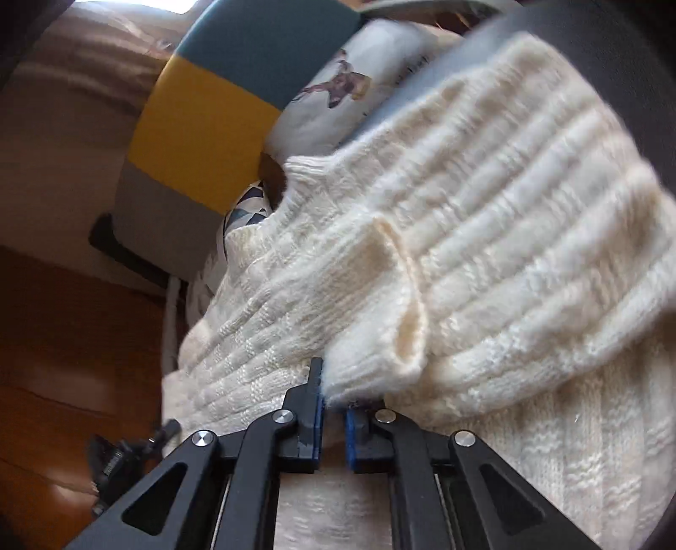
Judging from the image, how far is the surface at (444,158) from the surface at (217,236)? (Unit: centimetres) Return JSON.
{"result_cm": 79.8}

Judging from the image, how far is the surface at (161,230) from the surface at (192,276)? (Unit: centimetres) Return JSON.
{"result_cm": 23.3}

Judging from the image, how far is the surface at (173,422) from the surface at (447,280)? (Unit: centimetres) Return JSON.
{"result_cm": 29.3}

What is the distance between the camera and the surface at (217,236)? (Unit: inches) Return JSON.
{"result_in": 30.2}

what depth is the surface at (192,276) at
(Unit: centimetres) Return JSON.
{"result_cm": 93.0}

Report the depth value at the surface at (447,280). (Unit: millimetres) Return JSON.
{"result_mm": 99}

